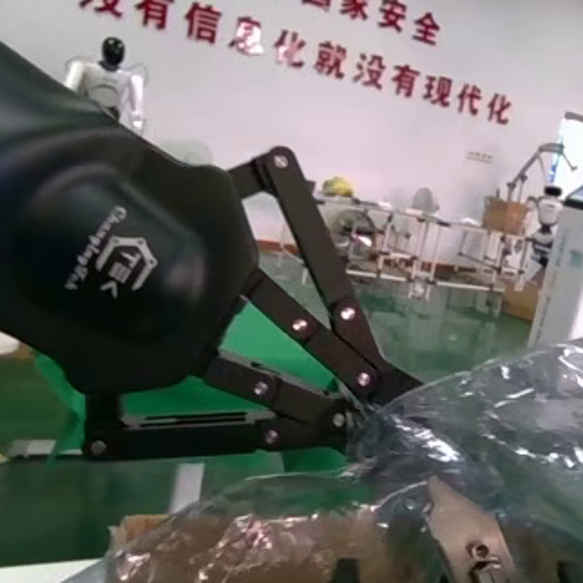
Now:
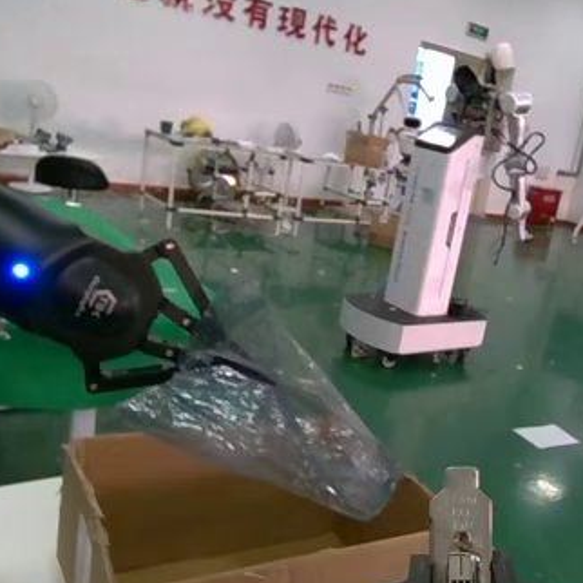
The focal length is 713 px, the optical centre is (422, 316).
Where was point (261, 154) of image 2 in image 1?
[399, 216]
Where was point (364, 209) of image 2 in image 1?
[499, 276]
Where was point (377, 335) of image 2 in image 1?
hidden
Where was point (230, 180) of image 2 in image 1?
[367, 241]
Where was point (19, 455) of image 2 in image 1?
[128, 503]
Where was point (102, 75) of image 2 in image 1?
[253, 136]
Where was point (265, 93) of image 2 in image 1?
[405, 158]
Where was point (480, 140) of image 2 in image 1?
out of view
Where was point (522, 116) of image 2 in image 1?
out of view
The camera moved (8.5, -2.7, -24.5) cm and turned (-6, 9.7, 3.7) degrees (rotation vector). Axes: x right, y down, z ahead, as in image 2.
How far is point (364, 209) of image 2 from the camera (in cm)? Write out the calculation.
Match in image 1: (499, 276)
Lens distortion: small
Without the rotation = (499, 276) rotated by (6, -9.7, -3.7) degrees = (373, 200)
Disparity in x = 373 - 364 = 9 px, too small to triangulate
Estimated depth ~ 618.6 cm
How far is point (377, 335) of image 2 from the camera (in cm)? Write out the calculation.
Match in image 1: hidden, so can't triangulate
Estimated depth ~ 350.9 cm
